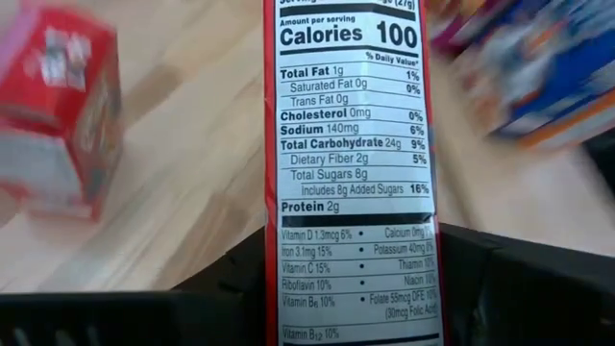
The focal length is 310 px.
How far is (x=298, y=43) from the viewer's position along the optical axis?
7.2 cm

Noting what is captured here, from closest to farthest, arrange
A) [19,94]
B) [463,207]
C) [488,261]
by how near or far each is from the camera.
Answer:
1. [488,261]
2. [19,94]
3. [463,207]

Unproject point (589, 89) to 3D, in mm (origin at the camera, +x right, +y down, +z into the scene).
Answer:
(179, -55, 197)

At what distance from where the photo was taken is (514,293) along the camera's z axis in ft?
0.164

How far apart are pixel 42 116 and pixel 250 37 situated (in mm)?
324

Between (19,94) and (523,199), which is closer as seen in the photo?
(19,94)

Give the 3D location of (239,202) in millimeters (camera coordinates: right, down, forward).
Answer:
(-67, 25, 296)

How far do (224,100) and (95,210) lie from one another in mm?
176

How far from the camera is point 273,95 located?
7.1 cm

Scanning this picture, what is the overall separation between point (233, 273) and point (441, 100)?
22.7cm

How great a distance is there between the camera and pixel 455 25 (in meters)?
0.236

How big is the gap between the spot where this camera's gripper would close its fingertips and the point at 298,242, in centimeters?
4.6

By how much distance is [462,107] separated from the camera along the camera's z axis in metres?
0.248

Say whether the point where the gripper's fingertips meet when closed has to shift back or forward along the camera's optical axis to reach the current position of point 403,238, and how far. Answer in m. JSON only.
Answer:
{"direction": "back", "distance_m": 0.043}

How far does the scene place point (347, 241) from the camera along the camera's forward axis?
0.213ft

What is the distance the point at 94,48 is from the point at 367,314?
0.183 meters

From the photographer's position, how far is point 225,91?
351mm

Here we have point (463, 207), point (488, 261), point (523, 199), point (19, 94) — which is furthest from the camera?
point (523, 199)

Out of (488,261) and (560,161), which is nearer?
(488,261)

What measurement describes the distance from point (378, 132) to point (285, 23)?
34mm

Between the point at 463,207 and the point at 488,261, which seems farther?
the point at 463,207

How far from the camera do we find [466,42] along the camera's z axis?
25.0 centimetres

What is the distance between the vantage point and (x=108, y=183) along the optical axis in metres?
0.237

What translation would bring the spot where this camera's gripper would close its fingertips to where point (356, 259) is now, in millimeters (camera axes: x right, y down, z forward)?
(0, -2, -45)

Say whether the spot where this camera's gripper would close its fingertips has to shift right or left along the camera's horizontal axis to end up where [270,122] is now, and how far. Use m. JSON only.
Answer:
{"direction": "left", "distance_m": 0.019}

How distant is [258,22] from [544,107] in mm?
369

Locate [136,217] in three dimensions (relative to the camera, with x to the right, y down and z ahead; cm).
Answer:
(-13.8, 3.3, 24.7)
